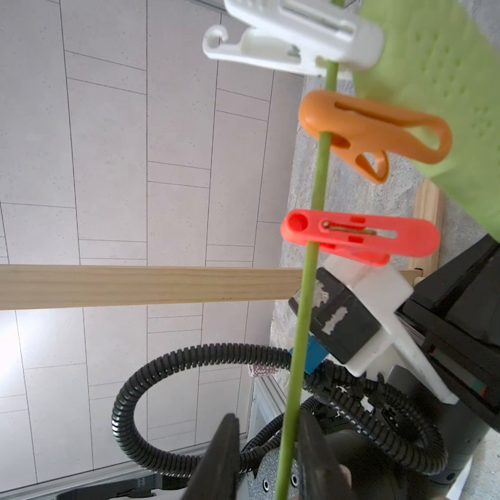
how far till the fingertips are even with the white clothespin at 302,33
Use cm. Number only.
5.1

Up-down offset from the TCP line to the white clothespin at 302,33, per the wrist camera in cm? Number only. Positive means up.
+11.0

Does aligning the hand with the white clothespin at 302,33 involve moving right?
Yes

